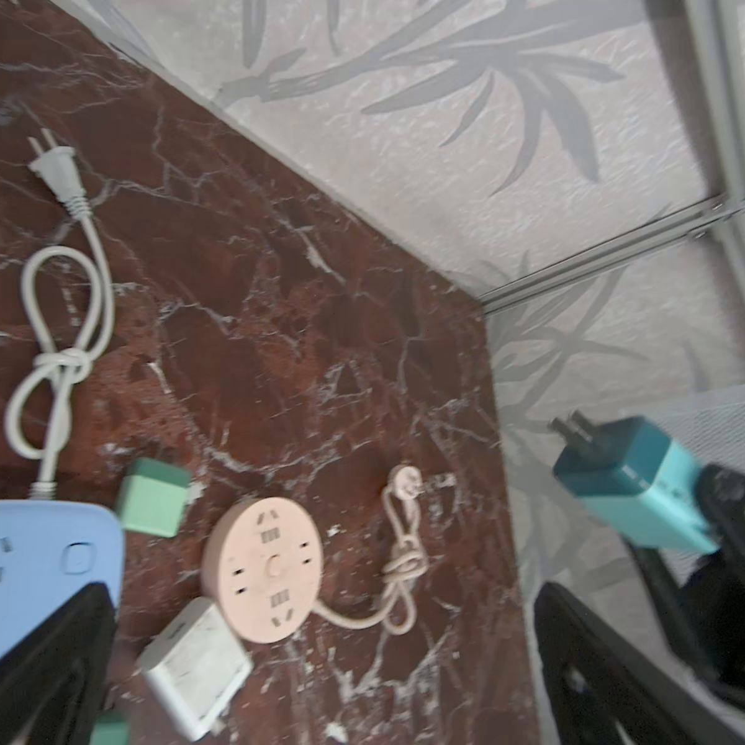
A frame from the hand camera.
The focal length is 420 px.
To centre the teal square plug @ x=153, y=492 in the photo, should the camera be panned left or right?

left

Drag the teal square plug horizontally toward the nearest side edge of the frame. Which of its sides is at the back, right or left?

right

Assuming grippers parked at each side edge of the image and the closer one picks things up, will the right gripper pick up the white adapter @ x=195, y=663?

no

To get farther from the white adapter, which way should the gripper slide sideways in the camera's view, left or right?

right

